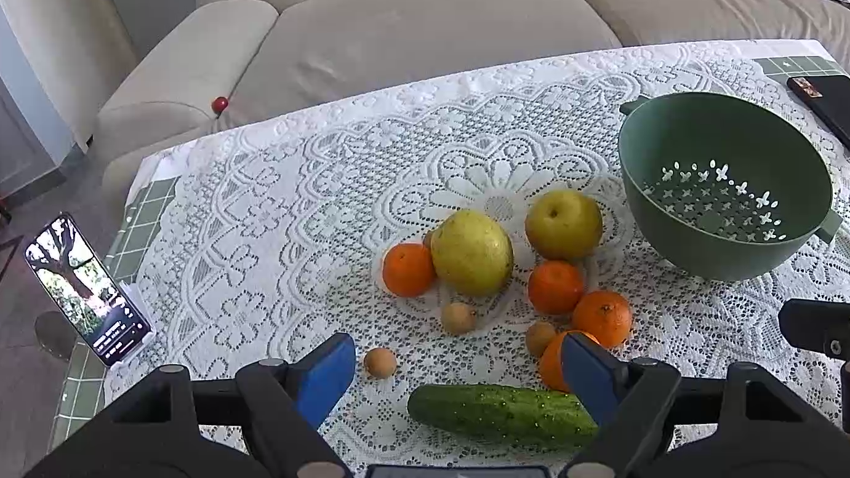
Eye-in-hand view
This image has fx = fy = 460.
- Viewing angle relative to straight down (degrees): 43
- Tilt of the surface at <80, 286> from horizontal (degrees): 68
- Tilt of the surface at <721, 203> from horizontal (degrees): 0
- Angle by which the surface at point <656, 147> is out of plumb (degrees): 13
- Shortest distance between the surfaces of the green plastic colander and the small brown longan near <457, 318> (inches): 5.3
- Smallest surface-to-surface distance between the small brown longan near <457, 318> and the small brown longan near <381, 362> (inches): 1.7
